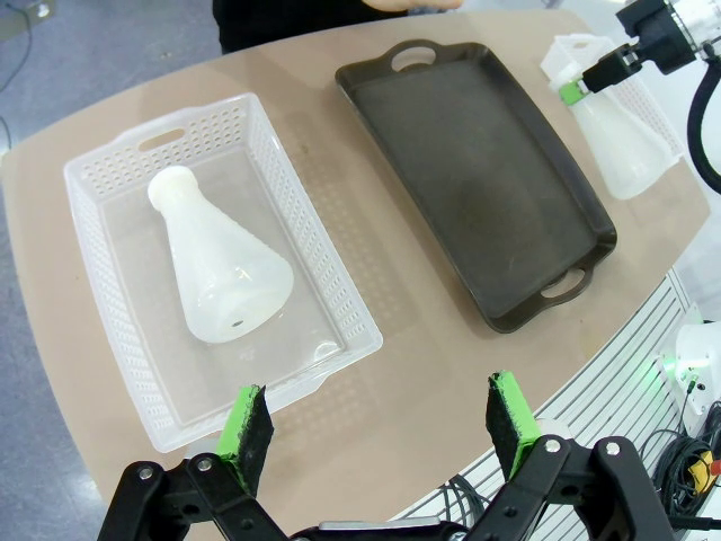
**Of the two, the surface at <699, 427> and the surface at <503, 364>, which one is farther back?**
the surface at <699, 427>

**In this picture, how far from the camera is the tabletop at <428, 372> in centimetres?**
~42.5 centimeters

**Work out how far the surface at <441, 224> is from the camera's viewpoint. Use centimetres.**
~47.5 centimeters

